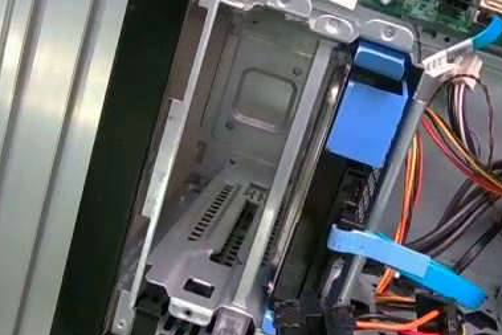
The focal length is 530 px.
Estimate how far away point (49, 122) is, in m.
0.372
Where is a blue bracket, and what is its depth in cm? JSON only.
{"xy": [413, 265], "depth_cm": 18.2}
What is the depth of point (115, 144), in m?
0.179
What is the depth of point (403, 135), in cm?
19.3
